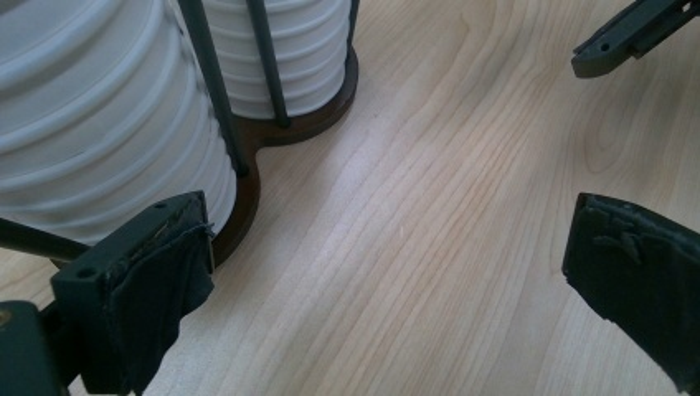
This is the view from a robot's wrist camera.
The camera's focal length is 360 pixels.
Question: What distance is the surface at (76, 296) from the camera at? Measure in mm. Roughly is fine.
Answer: approx. 55 mm

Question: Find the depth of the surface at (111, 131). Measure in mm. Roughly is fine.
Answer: approx. 92 mm

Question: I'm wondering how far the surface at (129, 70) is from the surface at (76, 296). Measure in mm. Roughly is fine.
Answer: approx. 57 mm

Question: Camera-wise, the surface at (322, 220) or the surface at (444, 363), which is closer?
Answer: the surface at (444, 363)

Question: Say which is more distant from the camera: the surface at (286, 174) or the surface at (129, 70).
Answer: the surface at (286, 174)

